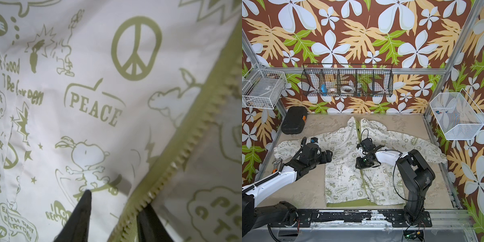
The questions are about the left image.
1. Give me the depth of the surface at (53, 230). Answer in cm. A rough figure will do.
14
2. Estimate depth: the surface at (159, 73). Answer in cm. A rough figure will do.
8
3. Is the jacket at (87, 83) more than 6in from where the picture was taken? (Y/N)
N
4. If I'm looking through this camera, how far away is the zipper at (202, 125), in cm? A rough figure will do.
7
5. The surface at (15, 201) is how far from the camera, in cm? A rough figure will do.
16
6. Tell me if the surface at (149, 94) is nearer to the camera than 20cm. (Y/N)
Y
